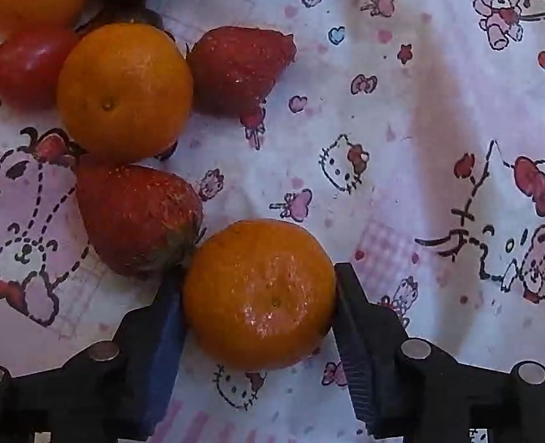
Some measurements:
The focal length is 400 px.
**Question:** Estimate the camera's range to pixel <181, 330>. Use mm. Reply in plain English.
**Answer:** Along the camera's viewing axis, pixel <181, 330> is 104 millimetres out.

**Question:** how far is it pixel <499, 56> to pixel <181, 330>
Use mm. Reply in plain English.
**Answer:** The segment joining pixel <499, 56> and pixel <181, 330> has a length of 158 millimetres.

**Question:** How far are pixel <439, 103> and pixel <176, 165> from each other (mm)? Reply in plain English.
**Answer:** The distance separating pixel <439, 103> and pixel <176, 165> is roughly 92 millimetres.

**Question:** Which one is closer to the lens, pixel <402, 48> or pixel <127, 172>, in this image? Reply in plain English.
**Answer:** From the camera's viewpoint, the closer of pixel <402, 48> and pixel <127, 172> is pixel <127, 172>.

